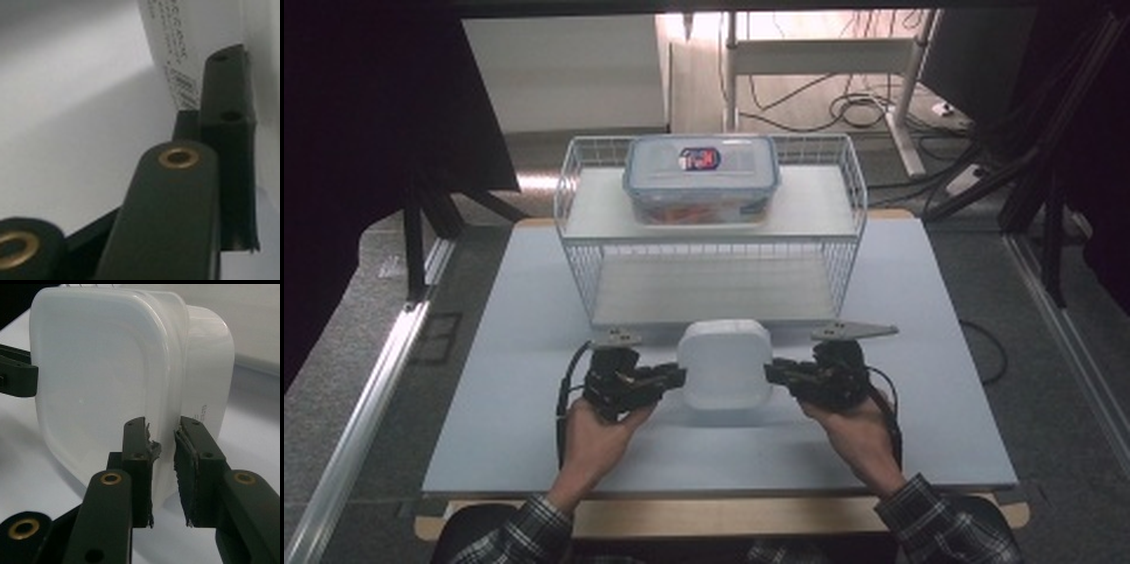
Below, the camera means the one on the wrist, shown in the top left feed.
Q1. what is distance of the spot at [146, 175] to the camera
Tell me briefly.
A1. About 72 mm from the camera.

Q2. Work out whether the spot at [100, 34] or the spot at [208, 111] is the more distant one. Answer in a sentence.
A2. The spot at [100, 34] lies farther out.

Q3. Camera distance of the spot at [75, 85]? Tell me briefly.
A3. Maybe 187 mm.

